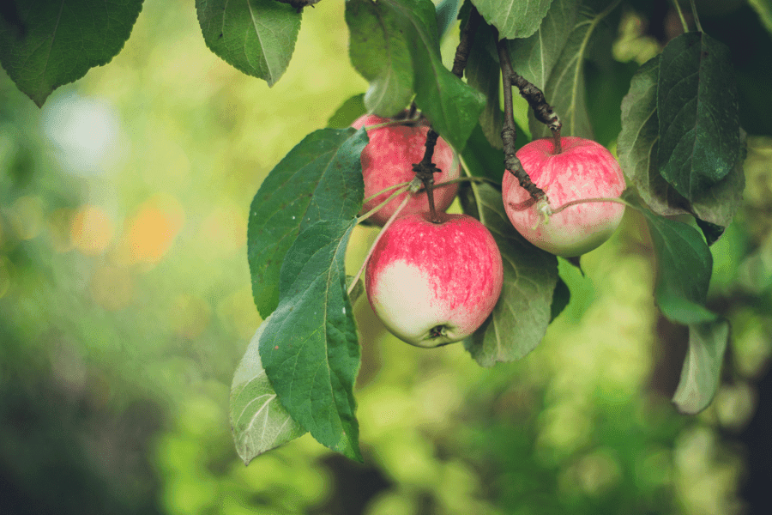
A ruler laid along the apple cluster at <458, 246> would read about 5 inches.
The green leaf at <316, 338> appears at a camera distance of 11 inches.
